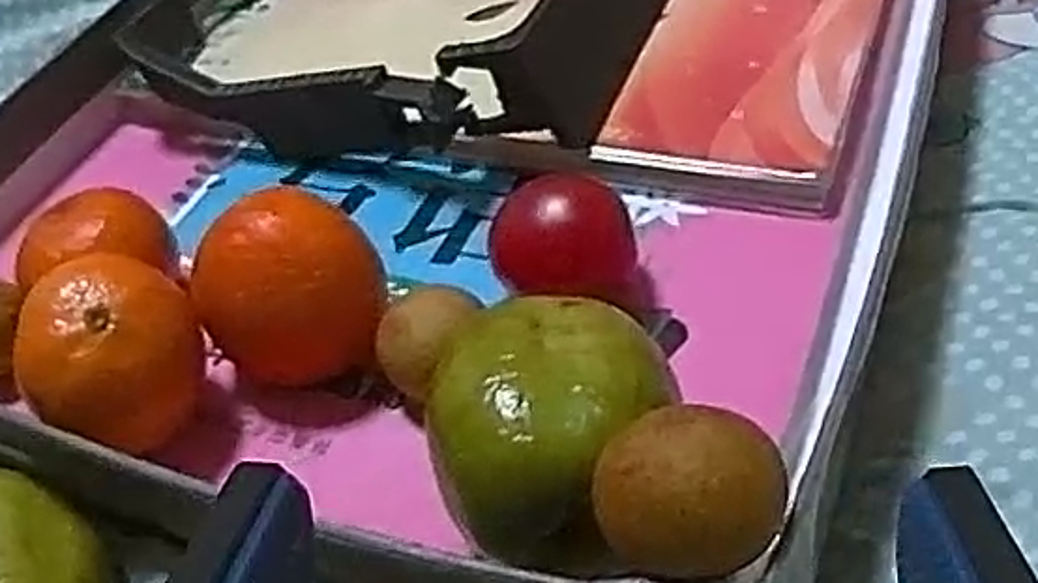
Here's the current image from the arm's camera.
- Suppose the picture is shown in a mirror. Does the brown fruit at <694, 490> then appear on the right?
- No
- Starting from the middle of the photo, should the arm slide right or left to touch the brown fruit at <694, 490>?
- Right
